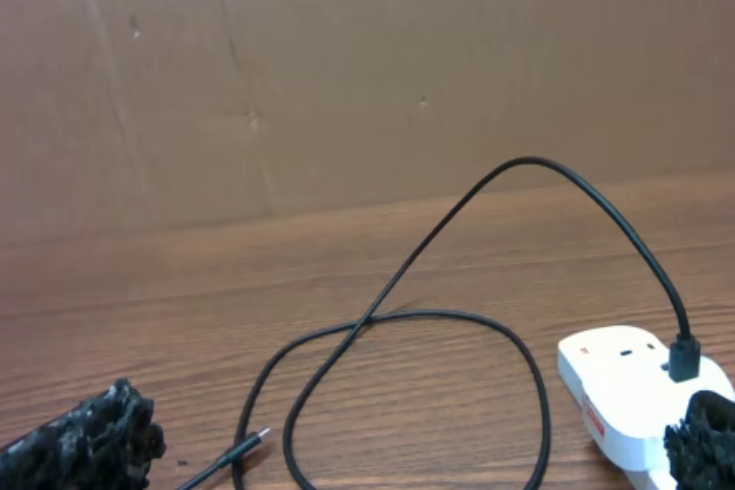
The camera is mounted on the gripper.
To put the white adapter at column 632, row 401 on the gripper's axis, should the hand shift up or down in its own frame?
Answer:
down
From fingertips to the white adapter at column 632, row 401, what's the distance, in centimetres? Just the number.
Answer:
19.9
